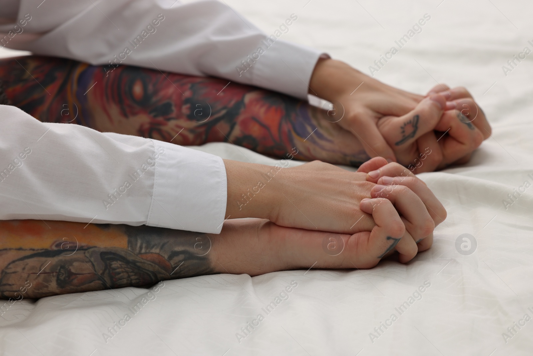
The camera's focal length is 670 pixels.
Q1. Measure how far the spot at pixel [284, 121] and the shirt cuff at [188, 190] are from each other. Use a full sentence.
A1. The spot at pixel [284, 121] and the shirt cuff at [188, 190] sit about 0.32 meters from each other.

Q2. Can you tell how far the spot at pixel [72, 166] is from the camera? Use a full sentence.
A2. The spot at pixel [72, 166] appears at a camera distance of 0.67 meters.

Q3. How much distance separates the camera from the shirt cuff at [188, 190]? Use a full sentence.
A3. Looking through the camera, the shirt cuff at [188, 190] is about 0.71 meters away.

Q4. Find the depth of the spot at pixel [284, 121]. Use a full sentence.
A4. The distance between the lens and the spot at pixel [284, 121] is 0.99 meters.

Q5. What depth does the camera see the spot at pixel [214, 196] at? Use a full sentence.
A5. Relative to the camera, the spot at pixel [214, 196] sits at a depth of 0.71 meters.

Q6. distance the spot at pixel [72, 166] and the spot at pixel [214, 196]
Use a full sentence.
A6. Going straight from the spot at pixel [72, 166] to the spot at pixel [214, 196] covers 0.15 meters.

